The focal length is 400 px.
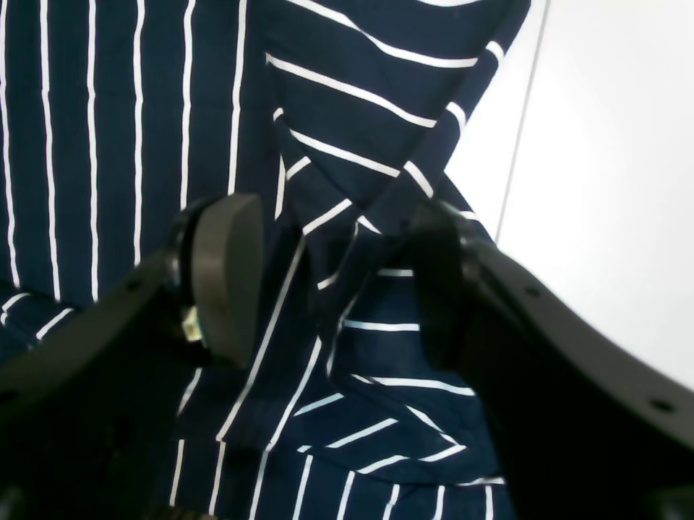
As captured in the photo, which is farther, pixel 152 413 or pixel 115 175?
pixel 115 175

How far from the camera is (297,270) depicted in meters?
0.18

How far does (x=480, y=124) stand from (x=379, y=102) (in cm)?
6.6

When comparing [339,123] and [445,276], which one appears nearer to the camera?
[445,276]

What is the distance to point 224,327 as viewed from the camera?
0.09 metres

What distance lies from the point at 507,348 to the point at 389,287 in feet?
0.26

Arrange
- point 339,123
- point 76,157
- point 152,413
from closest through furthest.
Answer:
1. point 152,413
2. point 339,123
3. point 76,157

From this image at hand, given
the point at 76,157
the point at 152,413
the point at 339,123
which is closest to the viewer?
the point at 152,413

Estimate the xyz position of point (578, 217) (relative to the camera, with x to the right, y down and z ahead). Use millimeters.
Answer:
(109, -20, 191)

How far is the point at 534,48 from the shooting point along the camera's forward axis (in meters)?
0.18

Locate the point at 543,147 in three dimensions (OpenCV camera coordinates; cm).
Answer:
(9.0, -5.2, 18.7)

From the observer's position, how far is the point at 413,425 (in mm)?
195

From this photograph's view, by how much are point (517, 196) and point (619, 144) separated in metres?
0.05

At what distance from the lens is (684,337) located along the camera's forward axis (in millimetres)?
199

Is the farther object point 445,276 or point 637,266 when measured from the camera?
point 637,266

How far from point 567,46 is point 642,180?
0.07 metres

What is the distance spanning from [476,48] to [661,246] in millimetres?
128

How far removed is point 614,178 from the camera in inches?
7.33

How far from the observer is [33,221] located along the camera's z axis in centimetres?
21.6

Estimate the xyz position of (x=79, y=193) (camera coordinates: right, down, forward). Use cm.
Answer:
(-14.6, -3.7, 21.0)

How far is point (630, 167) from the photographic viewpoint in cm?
18.5

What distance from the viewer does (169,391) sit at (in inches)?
3.28

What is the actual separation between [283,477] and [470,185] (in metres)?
0.19
